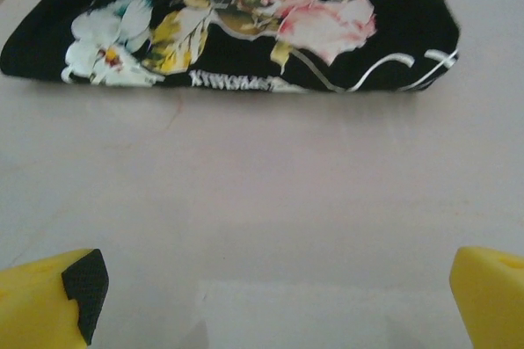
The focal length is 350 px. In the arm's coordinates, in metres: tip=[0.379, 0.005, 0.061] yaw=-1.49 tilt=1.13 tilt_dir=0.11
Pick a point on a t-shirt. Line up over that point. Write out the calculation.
T-shirt: at (244, 6)
Where the gripper would land: (284, 307)
Gap right in the image ≈ -0.016 m
Gap up in the image ≈ 0.137 m
Image right, in the arm's axes = (cos(yaw), sin(yaw)) = (cos(-1.49), sin(-1.49)) = (0.081, -0.997)
Image up, in the arm's axes = (-sin(yaw), cos(yaw)) = (0.997, 0.081)
Move = gap right × image right + gap up × image up = -0.016 × (0.081, -0.997) + 0.137 × (0.997, 0.081) = (0.135, 0.027) m
New position = tip + move = (0.379, 0.005) + (0.135, 0.027) = (0.514, 0.032) m
Distance to move = √(0.135² + 0.027²) = 0.138 m
Lined up already (within 0.02 m)? 0.138 ≥ 0.02, so no
